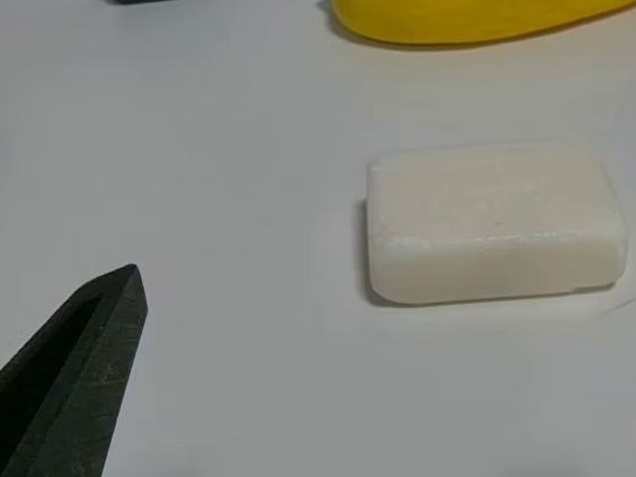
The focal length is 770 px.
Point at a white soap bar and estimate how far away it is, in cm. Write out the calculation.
Pixel: (495, 219)
Endpoints: (367, 232), (622, 212)
Size in the image = √((622 − 367)² + (232 − 212)²) = 256 px
True size ≈ 9.0 cm
Distance = focal length × true size ÷ size in the image = 770 × 9.0 ÷ 256 = 27.1 cm
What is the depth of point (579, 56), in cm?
40.9
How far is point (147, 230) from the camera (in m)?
0.331
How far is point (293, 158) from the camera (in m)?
0.362
